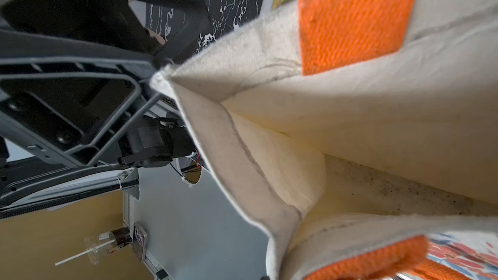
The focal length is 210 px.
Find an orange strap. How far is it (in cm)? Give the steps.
Position in the image: (354, 7)
Endpoints: (299, 23), (407, 23)
Size in pixels = 407 - 299 = 108 px
True size ≈ 3.3 cm
Depth = focal length · true size / size in pixels = 210 · 3.3 / 108 = 6.4 cm
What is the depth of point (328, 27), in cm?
7.1
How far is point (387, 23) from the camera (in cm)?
6.5
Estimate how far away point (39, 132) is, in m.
0.104
